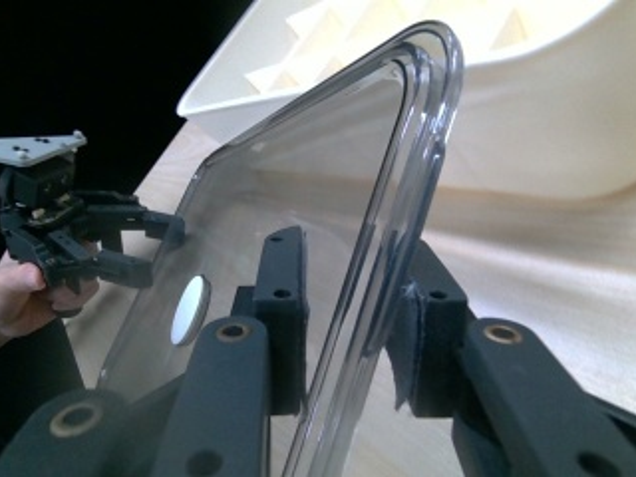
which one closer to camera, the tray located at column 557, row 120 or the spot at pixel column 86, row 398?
The spot at pixel column 86, row 398
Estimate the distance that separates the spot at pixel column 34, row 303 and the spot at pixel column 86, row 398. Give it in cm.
35.8 cm
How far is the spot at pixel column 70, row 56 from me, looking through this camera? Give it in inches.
40.7 in
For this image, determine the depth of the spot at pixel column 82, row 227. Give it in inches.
13.8 in
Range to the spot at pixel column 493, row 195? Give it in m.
0.186 m
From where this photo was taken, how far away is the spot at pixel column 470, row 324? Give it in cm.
7.5 cm
